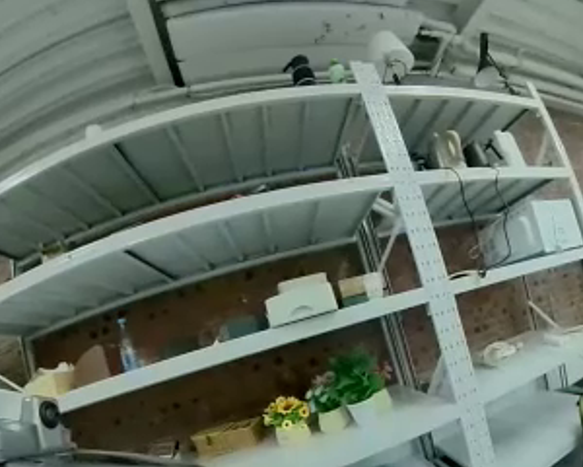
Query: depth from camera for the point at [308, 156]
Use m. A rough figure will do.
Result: 1.62 meters
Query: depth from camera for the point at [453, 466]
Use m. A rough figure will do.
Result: 0.96 meters
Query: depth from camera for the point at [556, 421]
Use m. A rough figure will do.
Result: 0.84 meters
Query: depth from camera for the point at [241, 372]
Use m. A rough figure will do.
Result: 1.42 meters
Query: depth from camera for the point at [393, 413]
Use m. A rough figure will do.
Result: 0.89 meters
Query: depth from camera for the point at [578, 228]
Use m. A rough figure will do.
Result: 1.02 meters
